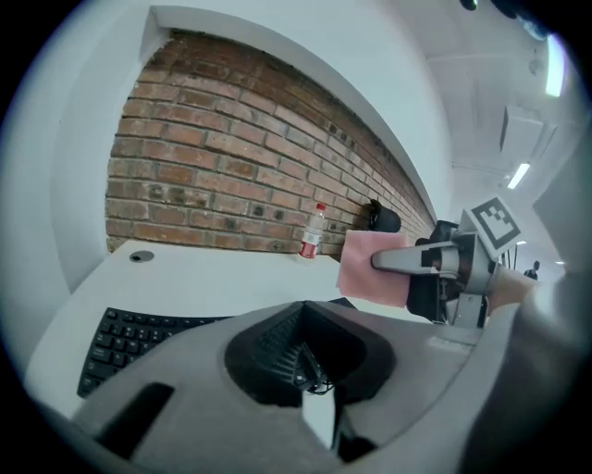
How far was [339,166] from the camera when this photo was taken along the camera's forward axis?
57.9cm

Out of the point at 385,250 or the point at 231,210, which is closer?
the point at 385,250

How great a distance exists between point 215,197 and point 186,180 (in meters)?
0.100

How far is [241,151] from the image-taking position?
375mm

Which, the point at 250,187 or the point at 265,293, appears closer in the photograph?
the point at 265,293

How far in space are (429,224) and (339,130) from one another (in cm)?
250.6

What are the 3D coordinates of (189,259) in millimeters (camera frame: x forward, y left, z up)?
(313, 297, -68)

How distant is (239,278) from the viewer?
1.048ft

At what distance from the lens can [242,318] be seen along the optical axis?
3.08 inches

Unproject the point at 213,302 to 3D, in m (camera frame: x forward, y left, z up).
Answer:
(0.222, 0.163, -0.127)

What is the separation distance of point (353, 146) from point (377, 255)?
2.093ft

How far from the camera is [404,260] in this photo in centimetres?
14.0

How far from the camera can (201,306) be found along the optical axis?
20.0 cm

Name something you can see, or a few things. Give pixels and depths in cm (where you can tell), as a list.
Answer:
- pink cloth (365,275): 17.8 cm
- keyboard (129,338)

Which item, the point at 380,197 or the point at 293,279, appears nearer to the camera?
the point at 293,279

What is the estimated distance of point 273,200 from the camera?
0.477m

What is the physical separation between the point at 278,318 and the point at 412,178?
1333mm

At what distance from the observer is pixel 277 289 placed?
0.322 m
